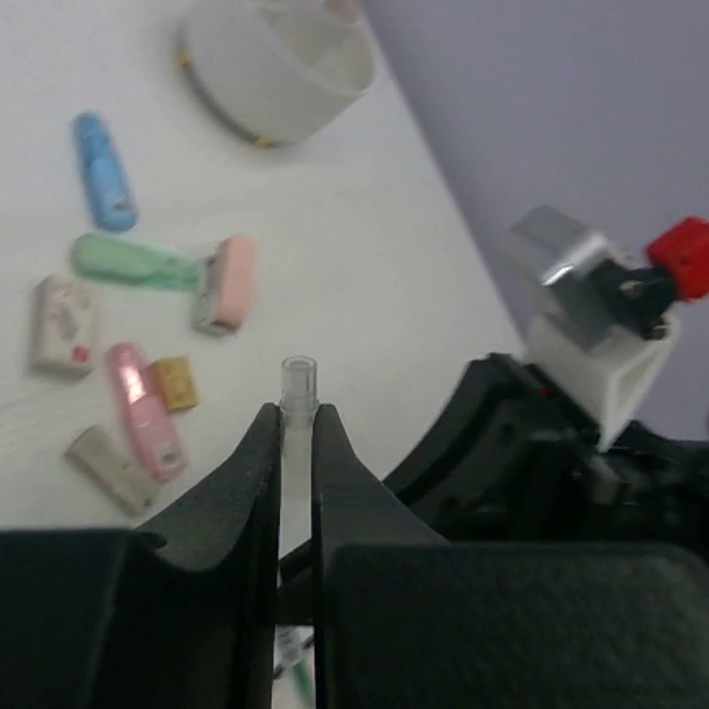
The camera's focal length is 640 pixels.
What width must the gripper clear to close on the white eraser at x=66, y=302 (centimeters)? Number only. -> 3.2
